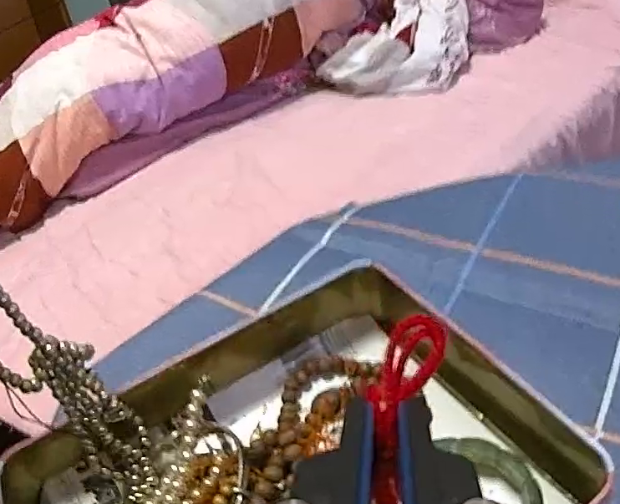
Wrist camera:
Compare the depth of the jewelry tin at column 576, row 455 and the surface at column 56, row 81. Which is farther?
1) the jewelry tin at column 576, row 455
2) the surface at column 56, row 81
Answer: 2) the surface at column 56, row 81
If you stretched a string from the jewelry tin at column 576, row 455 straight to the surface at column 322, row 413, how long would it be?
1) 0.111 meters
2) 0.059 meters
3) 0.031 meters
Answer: 1) 0.111 meters
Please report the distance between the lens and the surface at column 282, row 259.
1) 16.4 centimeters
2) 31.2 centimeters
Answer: 2) 31.2 centimeters
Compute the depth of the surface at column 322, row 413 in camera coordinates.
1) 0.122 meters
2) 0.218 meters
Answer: 2) 0.218 meters
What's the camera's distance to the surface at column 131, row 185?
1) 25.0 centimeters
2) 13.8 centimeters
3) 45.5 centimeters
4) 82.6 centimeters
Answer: 4) 82.6 centimeters
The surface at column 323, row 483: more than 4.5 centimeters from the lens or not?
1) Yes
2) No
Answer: 1) Yes
